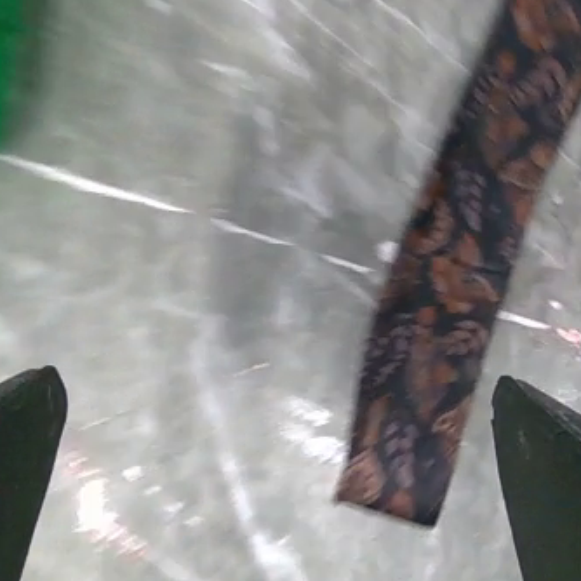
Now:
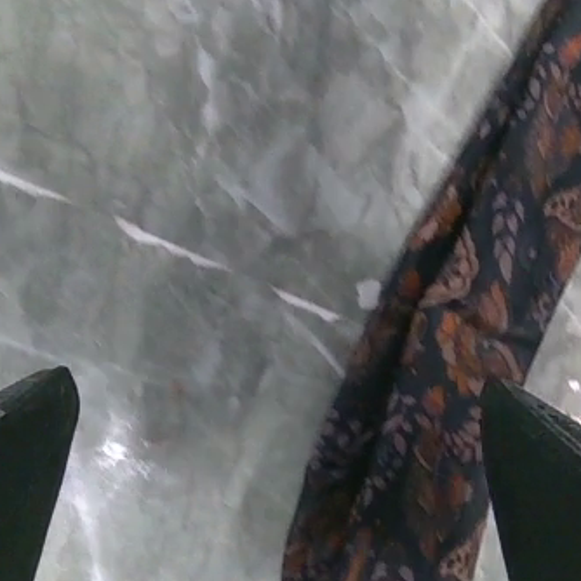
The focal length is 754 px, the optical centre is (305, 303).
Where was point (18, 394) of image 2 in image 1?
on the gripper
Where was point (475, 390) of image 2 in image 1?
[463, 310]
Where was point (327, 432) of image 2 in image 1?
[366, 349]
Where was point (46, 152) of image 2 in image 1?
[172, 183]
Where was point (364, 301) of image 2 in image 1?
[384, 256]
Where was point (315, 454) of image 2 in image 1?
[361, 367]
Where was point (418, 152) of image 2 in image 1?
[410, 150]
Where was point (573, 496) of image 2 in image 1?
on the gripper
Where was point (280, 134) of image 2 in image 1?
[316, 152]
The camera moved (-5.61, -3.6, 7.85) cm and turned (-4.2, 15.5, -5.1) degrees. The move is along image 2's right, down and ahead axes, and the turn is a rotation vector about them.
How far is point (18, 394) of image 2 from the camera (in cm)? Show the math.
Match in image 1: it moves with the camera, so can't triangulate
Estimated depth: about 12.7 cm
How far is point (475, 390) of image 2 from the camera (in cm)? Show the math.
Match in image 1: (463, 310)
Lens distortion: small
With the camera's turn undone = (463, 310) rotated by (4.2, -15.5, 5.1) degrees = (258, 260)
Disparity in x = 258 - 475 = -217 px
Pixels from centre = 258 - 305 = -47 px
Depth = (focal length * move right - pixels from centre * move ahead) / disparity = (754 * (-5.61) - (-47) * 7.85) / (-217) = (-4229.94 - (-368.95)) / (-217) = -3860.99 / (-217) = 17.8 cm
